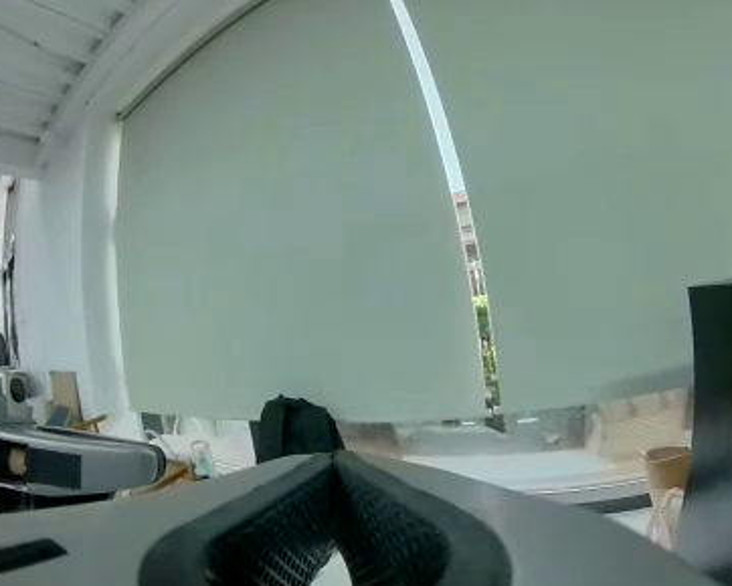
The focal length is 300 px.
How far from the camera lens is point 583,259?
26.52 inches

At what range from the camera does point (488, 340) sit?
774mm

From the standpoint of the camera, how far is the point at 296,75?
0.979m

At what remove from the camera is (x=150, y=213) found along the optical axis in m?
1.262

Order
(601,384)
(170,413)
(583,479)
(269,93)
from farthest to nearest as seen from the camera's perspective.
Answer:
(170,413) > (269,93) > (583,479) > (601,384)

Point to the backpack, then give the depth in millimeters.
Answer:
[298,425], 885 millimeters

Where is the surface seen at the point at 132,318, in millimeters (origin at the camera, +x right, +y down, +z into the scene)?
(-1192, 128, 1304)

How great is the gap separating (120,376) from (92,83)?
5.892 feet

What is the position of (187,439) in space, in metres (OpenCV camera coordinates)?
(-0.802, 0.670, 1.163)

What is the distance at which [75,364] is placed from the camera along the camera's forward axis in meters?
1.230

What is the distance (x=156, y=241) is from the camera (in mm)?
1236

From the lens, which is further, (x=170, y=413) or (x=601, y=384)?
(x=170, y=413)

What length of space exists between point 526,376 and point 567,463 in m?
0.574

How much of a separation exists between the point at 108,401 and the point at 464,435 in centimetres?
172.7

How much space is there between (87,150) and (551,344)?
2366 mm

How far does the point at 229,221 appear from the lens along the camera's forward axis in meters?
1.072

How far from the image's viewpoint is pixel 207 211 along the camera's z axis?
111.7 cm

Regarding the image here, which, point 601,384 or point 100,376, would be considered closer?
point 601,384
